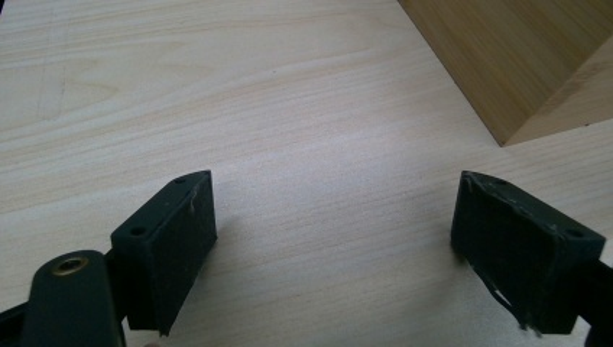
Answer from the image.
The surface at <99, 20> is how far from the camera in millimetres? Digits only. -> 158
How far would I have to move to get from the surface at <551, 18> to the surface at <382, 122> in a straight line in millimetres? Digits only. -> 58
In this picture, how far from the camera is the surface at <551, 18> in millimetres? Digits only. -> 87
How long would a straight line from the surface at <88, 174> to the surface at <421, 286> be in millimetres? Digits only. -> 121
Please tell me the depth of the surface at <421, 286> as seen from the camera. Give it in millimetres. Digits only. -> 93
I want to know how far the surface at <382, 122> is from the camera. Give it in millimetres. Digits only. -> 123
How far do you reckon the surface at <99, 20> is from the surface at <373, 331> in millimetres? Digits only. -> 188
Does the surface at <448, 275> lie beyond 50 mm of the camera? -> yes
